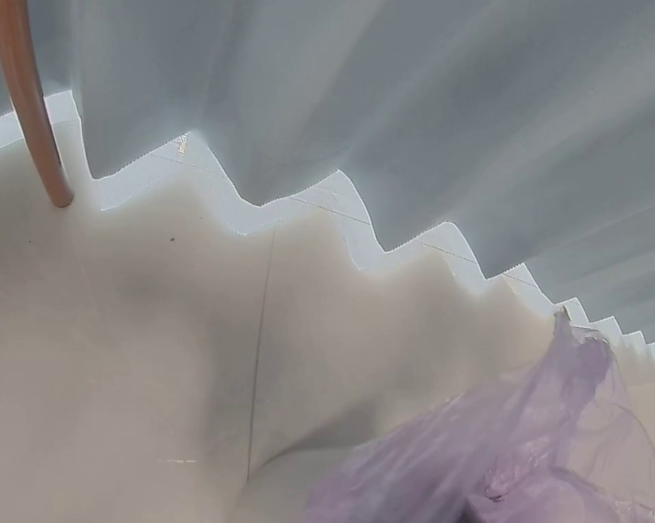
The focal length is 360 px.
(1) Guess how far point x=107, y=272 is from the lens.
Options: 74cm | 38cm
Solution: 38cm
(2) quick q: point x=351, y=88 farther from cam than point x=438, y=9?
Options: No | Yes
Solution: Yes
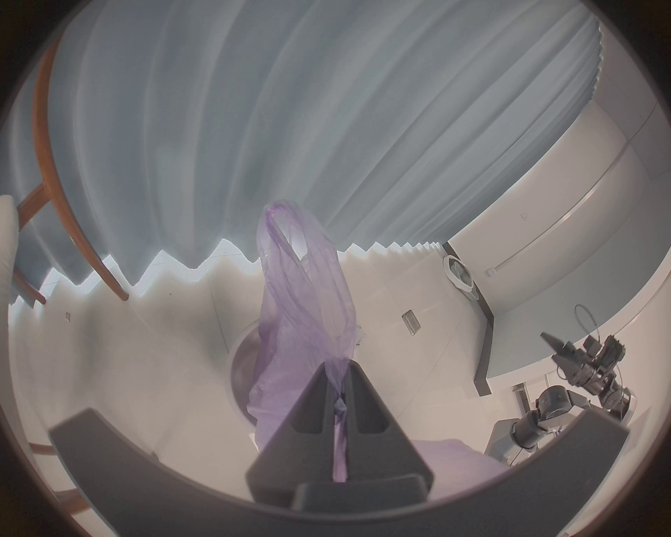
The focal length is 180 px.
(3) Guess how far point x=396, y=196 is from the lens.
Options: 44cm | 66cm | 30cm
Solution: 66cm
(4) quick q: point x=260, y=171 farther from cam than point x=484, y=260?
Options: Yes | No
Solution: No
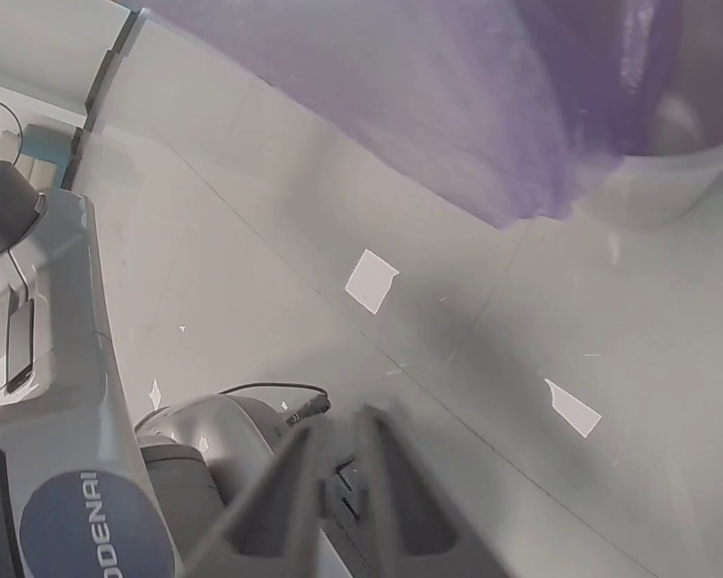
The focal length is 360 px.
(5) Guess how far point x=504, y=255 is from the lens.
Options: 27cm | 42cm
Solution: 42cm
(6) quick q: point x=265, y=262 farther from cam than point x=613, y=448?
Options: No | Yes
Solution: Yes
